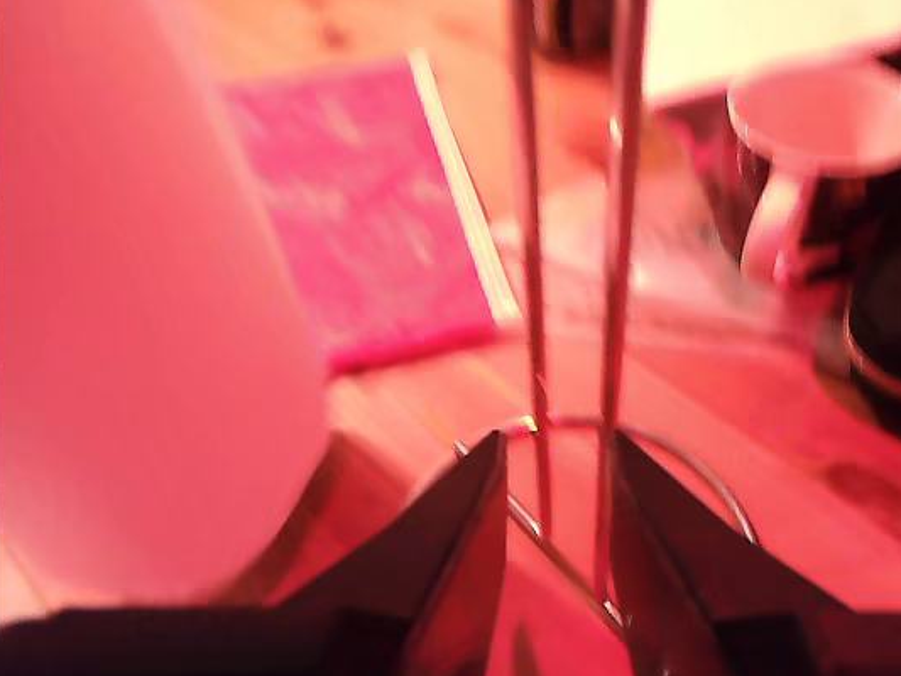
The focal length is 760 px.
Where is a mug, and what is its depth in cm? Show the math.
Pixel: (786, 130)
Edge pixels: (794, 68), (845, 271)
Apparent span = √((845 − 794)² + (271 − 68)²) = 209 px
Real span ≈ 9.6 cm
Distance from the camera = focal length × real span / apparent span = 760 × 9.6 / 209 = 34.9 cm
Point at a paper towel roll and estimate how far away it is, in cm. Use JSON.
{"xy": [163, 433], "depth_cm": 21.1}
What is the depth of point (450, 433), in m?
0.312
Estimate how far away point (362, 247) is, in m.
0.383
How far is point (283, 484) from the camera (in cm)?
25.0
